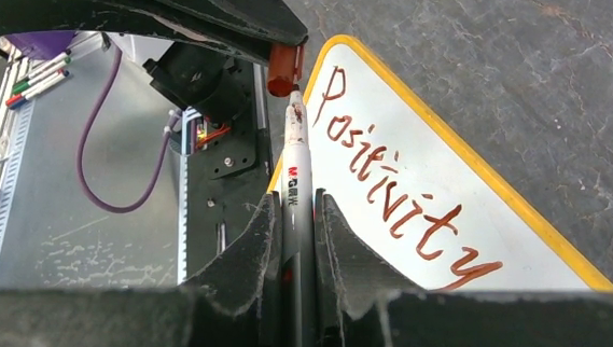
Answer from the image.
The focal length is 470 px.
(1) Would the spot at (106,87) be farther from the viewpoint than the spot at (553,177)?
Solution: yep
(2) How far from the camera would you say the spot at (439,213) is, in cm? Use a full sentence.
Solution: The spot at (439,213) appears at a camera distance of 25.2 centimeters.
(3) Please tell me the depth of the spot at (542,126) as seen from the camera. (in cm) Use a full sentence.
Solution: The camera sees the spot at (542,126) at a depth of 42.4 centimeters.
